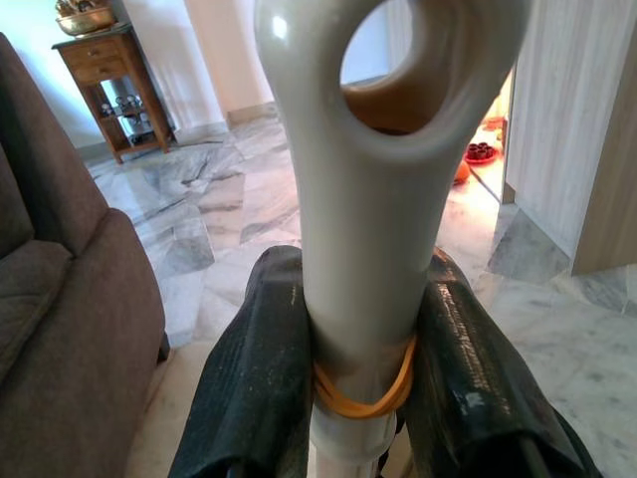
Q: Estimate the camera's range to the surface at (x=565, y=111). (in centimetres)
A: ~99.4 centimetres
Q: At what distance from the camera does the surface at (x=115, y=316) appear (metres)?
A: ~0.838 metres
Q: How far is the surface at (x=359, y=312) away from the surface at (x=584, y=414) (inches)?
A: ~38.7 inches
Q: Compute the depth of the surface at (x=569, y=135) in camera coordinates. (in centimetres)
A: ~99.5 centimetres
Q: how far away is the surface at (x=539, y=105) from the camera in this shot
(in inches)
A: ~43.3 inches
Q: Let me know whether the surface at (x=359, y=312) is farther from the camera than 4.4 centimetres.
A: yes
